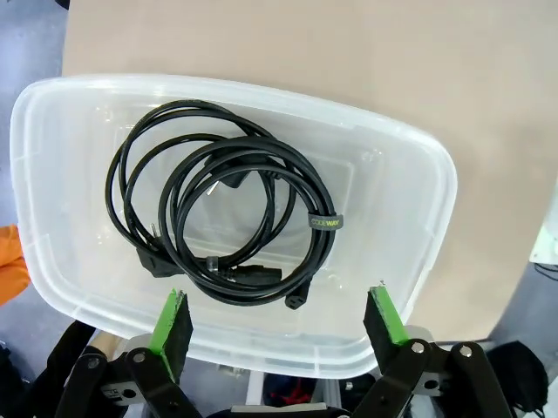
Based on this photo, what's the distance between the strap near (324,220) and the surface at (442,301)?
around 0.219 meters
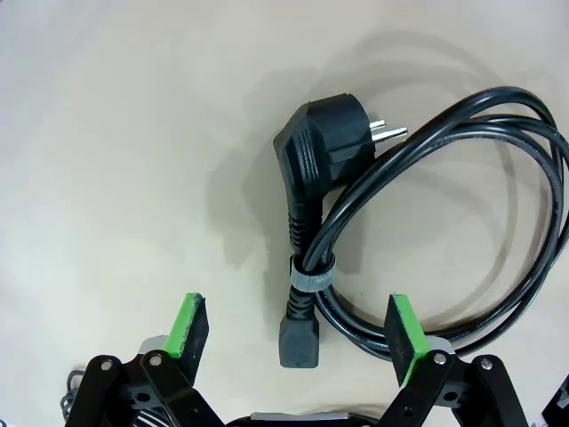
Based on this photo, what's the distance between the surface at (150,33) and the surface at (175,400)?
around 0.155 meters
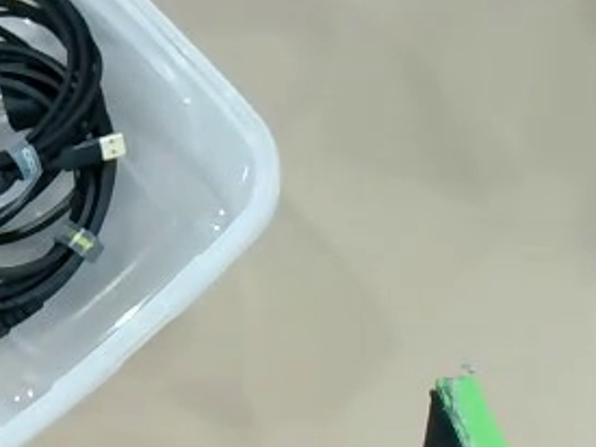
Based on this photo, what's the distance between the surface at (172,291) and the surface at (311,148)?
around 0.167 meters
